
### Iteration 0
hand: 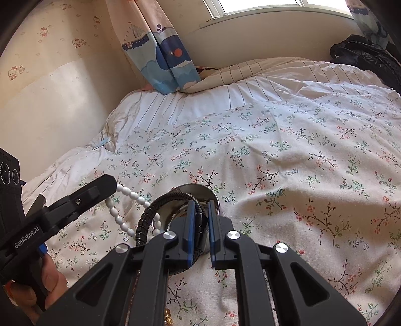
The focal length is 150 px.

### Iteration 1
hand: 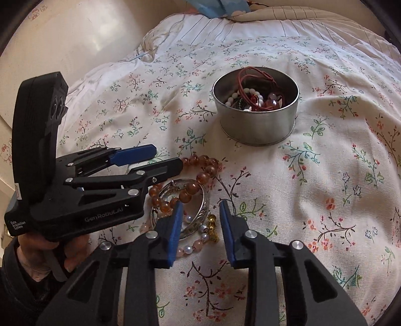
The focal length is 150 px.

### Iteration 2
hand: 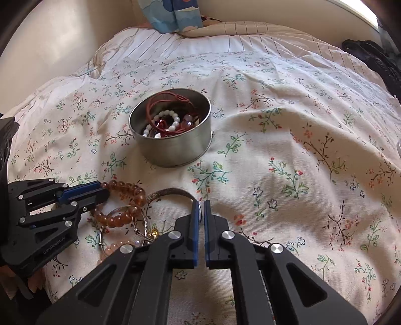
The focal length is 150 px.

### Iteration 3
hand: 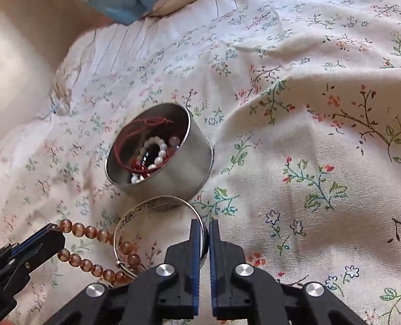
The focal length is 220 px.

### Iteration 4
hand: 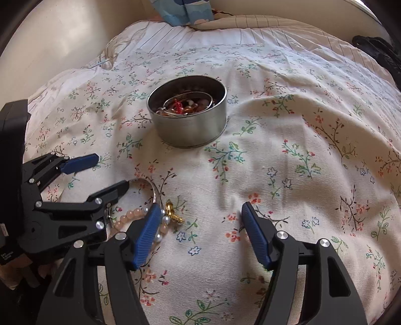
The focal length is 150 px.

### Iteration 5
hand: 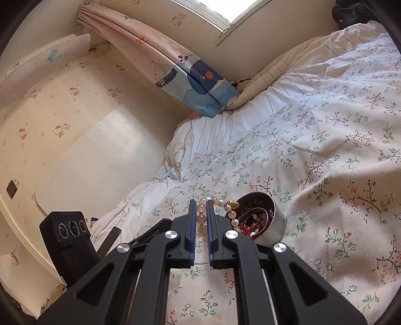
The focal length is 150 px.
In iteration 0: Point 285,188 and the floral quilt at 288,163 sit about 0.057 metres from each other.
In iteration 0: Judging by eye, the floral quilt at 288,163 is 0.215 metres from the camera.
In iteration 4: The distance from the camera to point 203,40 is 0.477 metres.
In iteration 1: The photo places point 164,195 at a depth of 0.161 metres.
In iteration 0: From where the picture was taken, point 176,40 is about 0.681 metres away.
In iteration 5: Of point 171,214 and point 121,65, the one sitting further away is point 121,65.
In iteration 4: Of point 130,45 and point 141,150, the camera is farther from point 130,45.
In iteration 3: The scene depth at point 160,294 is 0.068 metres.
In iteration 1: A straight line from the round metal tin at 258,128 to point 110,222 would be 0.145 metres long.
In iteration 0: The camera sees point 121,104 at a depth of 0.754 metres.
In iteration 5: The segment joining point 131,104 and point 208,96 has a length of 0.614 metres.
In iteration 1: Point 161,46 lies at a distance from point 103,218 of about 0.681 metres.
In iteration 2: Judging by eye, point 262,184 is 0.135 metres from the camera.
